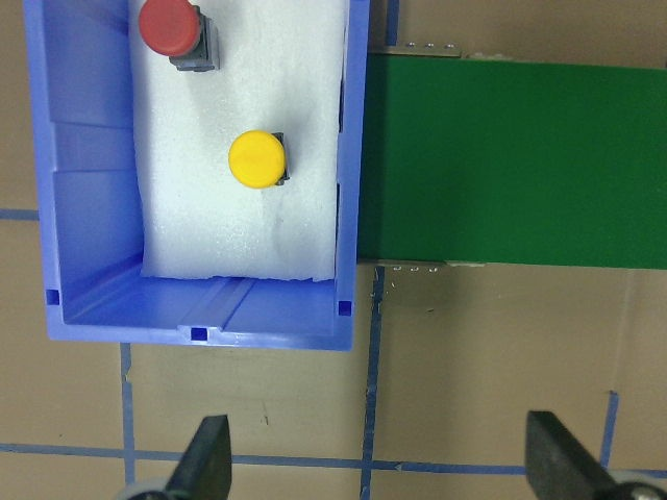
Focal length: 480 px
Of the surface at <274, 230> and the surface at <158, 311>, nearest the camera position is the surface at <158, 311>.
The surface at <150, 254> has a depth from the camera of 0.41 m.
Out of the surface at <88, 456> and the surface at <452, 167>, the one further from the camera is the surface at <88, 456>.
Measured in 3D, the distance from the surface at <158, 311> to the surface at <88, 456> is 0.25 m.
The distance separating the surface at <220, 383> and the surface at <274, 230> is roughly 0.17 m.
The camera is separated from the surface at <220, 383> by 0.48 m.
